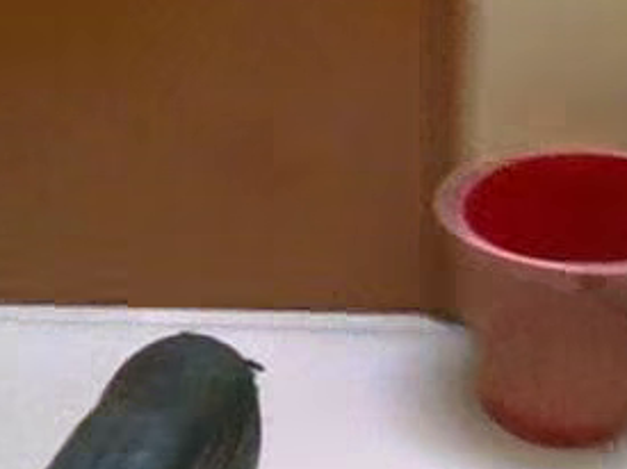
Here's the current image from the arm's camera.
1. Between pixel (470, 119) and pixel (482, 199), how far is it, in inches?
4.1
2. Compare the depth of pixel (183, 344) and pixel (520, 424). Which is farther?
pixel (520, 424)
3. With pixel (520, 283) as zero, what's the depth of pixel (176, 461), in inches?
-33.5
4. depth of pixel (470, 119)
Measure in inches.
43.7
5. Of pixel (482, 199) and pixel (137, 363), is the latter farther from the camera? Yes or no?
no
